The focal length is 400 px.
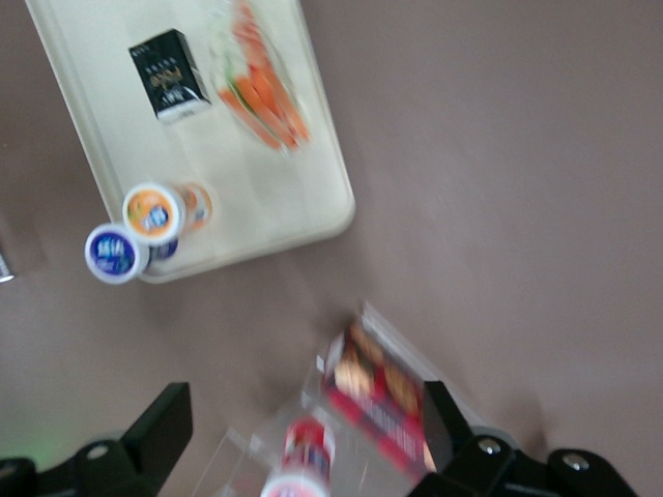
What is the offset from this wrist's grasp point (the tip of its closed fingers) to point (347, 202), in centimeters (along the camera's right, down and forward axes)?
(2.2, -10.3, 26.9)

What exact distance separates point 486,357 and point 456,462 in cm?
39.0

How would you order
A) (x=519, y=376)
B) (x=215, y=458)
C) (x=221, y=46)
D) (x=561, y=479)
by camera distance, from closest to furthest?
(x=561, y=479), (x=221, y=46), (x=519, y=376), (x=215, y=458)

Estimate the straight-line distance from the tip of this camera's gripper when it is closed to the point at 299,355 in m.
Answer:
0.319

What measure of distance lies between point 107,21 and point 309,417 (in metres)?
0.456

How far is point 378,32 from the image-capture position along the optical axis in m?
0.394

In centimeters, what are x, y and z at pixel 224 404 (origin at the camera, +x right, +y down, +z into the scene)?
(-13.6, 19.0, 48.5)

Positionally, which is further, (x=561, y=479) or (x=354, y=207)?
(x=354, y=207)

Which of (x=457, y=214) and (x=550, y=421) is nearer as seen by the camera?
(x=457, y=214)

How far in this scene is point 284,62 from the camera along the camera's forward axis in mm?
405

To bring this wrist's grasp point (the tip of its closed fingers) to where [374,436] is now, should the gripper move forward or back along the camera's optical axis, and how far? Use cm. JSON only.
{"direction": "forward", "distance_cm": 19.7}

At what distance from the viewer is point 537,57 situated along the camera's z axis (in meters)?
0.387

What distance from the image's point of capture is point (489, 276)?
1.411 feet

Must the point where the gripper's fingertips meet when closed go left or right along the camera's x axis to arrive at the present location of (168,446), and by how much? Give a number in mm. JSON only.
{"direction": "left", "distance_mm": 41}

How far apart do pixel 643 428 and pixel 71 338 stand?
681mm

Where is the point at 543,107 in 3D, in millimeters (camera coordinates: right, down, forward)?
(207, -142, 395)

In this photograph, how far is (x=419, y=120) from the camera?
407 millimetres

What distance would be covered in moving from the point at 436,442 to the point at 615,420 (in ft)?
1.505

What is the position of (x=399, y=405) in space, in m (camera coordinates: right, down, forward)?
(0.056, 0.138, 0.352)

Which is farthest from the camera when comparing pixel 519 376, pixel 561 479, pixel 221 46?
pixel 519 376

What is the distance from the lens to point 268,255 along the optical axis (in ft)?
1.462

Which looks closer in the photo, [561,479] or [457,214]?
[561,479]

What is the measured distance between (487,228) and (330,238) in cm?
16.6

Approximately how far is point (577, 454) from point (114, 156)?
18.97 inches

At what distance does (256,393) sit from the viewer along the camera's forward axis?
18.85 inches

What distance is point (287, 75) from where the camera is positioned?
1.335 feet

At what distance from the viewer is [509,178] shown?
1.344 feet
